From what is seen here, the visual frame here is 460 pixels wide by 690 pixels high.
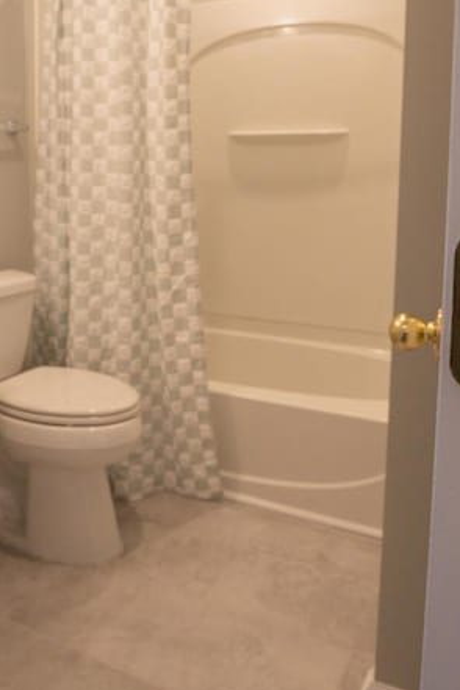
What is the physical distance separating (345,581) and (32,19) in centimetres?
215

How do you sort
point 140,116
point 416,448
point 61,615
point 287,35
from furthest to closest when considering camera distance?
point 287,35 → point 140,116 → point 61,615 → point 416,448

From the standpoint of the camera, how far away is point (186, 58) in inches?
84.3

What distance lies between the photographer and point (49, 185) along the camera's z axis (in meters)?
2.31

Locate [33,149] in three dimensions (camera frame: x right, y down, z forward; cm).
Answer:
(-75, -75, 246)

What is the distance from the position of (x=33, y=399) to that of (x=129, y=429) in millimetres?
294

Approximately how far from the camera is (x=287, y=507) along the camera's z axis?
246 centimetres

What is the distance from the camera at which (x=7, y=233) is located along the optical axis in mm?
2419

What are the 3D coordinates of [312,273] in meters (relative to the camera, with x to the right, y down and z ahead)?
(0.35, -0.33, 2.96)

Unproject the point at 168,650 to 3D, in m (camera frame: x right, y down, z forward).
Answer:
(-0.16, 0.73, 1.79)

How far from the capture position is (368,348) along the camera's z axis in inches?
115

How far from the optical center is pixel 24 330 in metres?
2.21

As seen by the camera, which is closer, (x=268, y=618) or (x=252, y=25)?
(x=268, y=618)

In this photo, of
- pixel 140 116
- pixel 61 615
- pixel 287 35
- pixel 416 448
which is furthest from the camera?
pixel 287 35

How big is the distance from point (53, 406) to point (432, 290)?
3.69 ft

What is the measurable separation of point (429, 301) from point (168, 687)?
1.06m

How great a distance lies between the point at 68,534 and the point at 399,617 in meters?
1.00

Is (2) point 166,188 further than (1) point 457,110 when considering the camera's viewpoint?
Yes

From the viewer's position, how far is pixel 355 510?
2351mm

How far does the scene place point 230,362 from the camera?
312 cm

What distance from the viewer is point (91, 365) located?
7.71ft

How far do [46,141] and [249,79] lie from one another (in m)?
1.05

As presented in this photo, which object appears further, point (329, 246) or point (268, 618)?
point (329, 246)
